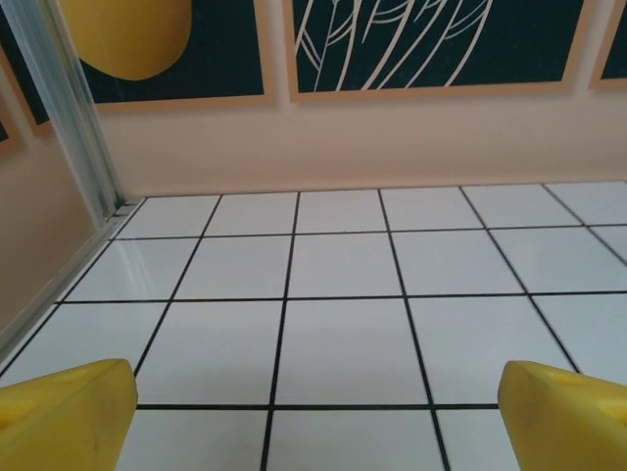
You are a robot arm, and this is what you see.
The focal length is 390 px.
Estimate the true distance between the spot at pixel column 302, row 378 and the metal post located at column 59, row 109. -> roughly 420 mm
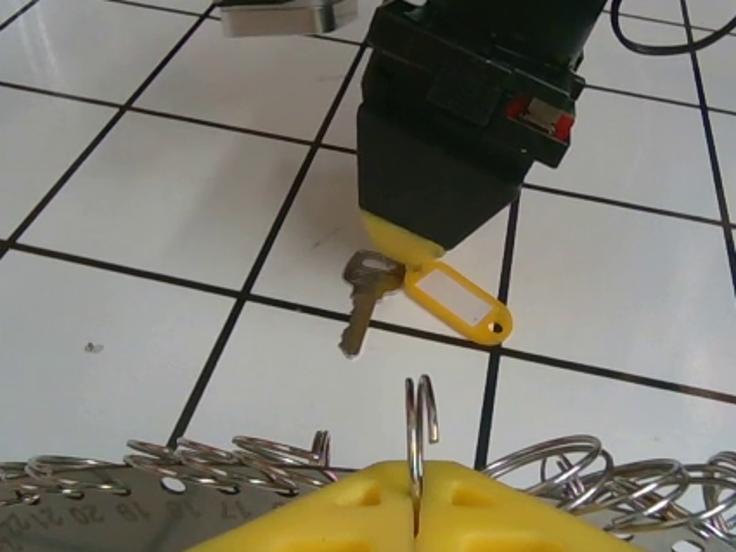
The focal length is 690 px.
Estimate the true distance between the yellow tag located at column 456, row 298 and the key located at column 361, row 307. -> roughly 38 mm
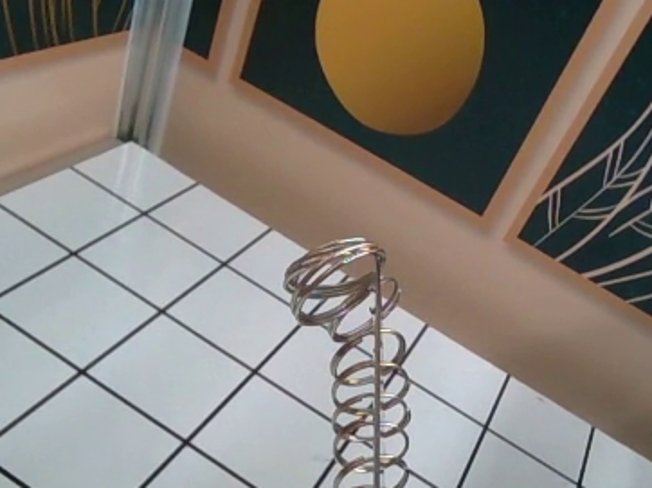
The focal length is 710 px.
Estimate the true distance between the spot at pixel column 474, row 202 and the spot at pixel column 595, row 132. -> roughly 140 mm
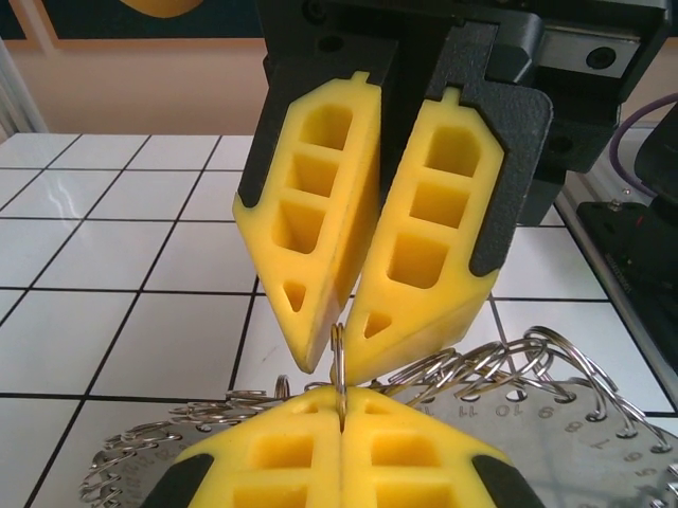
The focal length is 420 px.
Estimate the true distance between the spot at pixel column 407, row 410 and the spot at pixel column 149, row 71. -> roughly 643 mm
